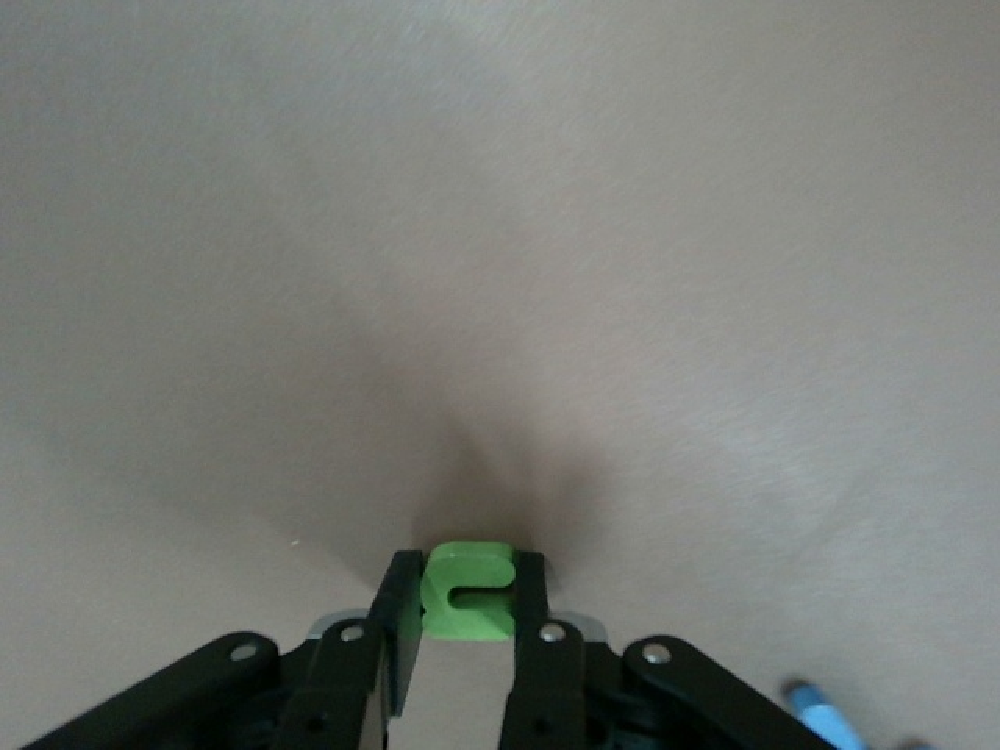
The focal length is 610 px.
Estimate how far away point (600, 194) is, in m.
0.144
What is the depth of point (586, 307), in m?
0.148
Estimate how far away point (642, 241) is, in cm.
14.5
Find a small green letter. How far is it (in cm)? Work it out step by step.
Position in the image: (467, 594)
Endpoints: (468, 541), (468, 639)
Size in the image = 639 - 541 = 98 px
True size ≈ 2.5 cm
Distance from the camera = focal length * true size / size in the image = 610 * 2.5 / 98 = 15.6 cm
